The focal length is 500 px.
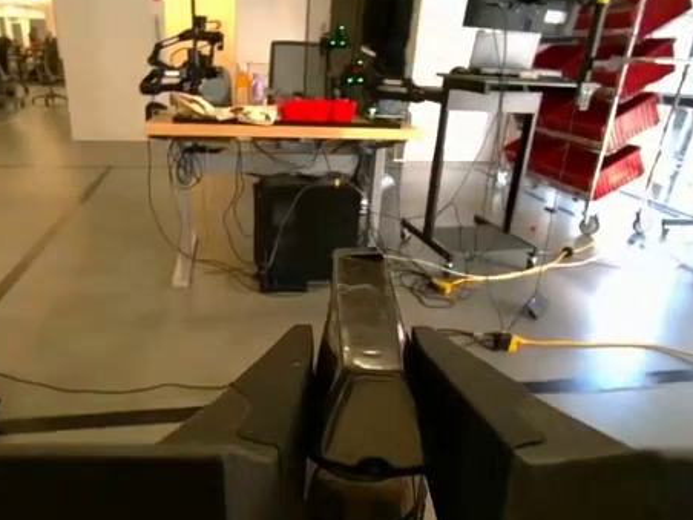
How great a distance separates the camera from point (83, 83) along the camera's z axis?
449.8 cm

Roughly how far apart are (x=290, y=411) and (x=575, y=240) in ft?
11.437

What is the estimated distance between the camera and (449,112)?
8.223 feet

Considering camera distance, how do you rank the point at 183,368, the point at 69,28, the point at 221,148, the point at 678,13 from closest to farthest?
the point at 183,368 < the point at 221,148 < the point at 678,13 < the point at 69,28

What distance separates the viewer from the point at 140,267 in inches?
94.48

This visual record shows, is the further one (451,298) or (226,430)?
(451,298)

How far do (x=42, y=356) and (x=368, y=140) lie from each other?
65.19 inches

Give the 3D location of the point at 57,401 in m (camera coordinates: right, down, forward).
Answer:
(-0.903, 0.441, 1.464)

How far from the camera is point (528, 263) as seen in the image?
2758mm

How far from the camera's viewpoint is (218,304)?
213.3 centimetres

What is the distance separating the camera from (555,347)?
6.736 feet

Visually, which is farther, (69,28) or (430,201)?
(69,28)

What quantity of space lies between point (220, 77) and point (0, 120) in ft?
13.349

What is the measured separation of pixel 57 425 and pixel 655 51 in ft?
11.787

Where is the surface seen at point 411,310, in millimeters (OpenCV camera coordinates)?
(283, 226, 2234)

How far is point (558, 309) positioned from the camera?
2.389 metres

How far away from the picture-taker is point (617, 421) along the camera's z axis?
1.650 meters

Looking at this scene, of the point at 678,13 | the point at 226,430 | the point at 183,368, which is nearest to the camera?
the point at 226,430

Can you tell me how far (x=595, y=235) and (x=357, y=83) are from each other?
6.322ft

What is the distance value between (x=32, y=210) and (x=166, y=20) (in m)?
2.448

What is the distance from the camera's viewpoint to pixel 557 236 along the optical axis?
128.09 inches

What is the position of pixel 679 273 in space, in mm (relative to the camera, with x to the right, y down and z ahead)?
(1881, 80, 2950)

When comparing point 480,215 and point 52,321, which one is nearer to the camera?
point 52,321
